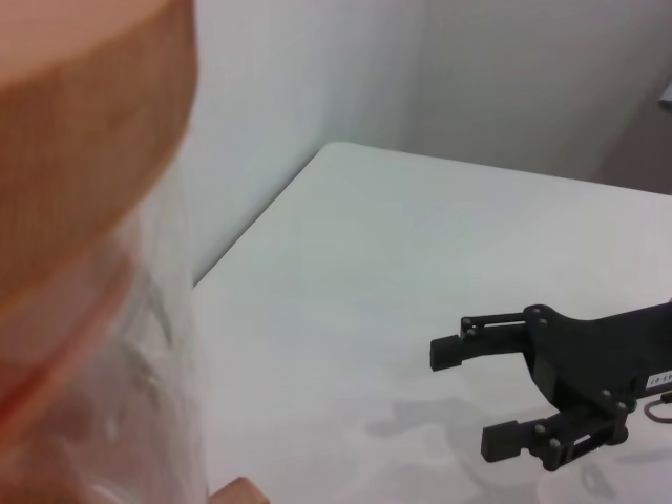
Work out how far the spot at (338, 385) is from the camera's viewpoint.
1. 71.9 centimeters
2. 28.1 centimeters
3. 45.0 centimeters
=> 3
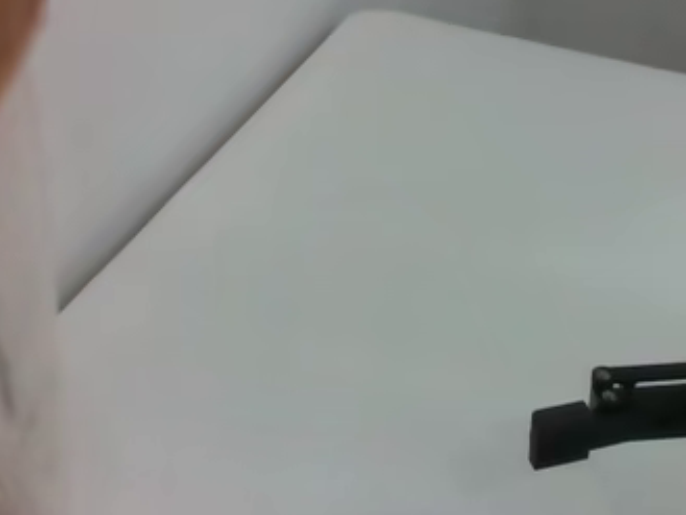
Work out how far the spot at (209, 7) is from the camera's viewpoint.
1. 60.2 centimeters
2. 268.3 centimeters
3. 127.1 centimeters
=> 1
